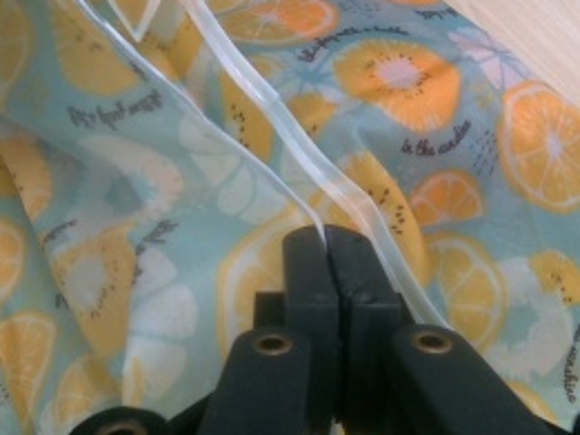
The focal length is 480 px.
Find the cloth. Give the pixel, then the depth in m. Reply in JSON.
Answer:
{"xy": [296, 205], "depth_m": 0.118}

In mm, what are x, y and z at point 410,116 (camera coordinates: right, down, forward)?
(43, -36, 176)

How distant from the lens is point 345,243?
3.84 inches

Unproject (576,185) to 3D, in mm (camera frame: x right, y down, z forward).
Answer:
(108, -12, 184)

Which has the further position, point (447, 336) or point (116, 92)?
point (116, 92)

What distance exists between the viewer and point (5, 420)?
0.156 meters

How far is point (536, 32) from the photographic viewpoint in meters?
0.293

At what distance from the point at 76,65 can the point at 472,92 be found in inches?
5.42

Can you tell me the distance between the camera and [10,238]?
0.190 metres

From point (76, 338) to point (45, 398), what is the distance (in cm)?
2.1

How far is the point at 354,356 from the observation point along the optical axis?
7.8 cm

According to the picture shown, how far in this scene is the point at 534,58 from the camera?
28.2 cm

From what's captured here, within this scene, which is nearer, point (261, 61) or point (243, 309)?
point (243, 309)

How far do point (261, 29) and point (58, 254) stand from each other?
11.9 cm

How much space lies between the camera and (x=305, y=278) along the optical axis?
0.279ft

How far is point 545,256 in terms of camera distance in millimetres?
181

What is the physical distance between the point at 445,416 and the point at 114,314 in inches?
4.17
